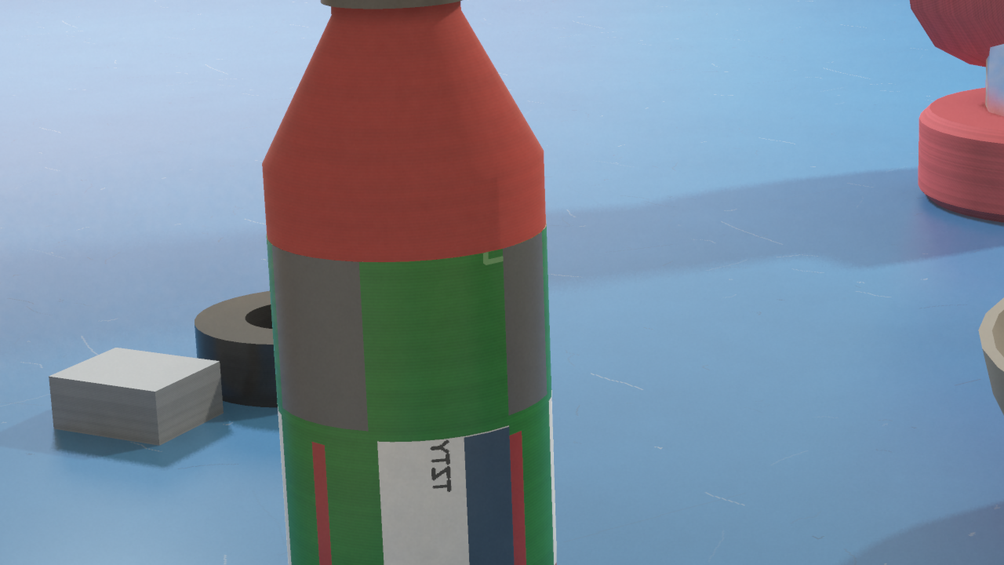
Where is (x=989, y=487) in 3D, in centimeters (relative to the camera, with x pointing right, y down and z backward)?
(12.1, 5.1, -52.1)

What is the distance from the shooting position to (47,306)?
72.0cm

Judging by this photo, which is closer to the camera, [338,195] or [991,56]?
[338,195]

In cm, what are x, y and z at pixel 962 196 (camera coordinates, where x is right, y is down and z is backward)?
(17.5, -3.3, -79.5)

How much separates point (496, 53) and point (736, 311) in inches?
22.69

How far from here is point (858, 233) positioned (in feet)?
2.556

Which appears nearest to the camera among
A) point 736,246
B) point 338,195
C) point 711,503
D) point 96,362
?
point 338,195

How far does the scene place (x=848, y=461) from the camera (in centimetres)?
54.3

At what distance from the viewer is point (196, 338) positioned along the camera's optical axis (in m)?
0.620

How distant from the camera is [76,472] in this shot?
555mm

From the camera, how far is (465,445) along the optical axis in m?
0.415

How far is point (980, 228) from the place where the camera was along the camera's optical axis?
779 millimetres

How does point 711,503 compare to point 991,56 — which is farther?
point 991,56

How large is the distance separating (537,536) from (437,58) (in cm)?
10.1

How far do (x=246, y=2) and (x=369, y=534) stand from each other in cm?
113.4

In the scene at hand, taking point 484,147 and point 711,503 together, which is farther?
point 711,503

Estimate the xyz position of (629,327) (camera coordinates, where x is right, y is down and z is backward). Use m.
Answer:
(0.041, 0.014, -0.669)

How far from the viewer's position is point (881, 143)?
3.083 feet

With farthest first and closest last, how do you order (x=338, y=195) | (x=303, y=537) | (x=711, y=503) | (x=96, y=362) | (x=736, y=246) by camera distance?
(x=736, y=246) → (x=96, y=362) → (x=711, y=503) → (x=303, y=537) → (x=338, y=195)

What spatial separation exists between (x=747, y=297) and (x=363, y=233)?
1.039 ft

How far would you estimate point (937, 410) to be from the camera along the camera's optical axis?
580 millimetres

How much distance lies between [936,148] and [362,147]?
0.450 metres

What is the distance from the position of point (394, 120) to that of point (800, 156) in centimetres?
53.8
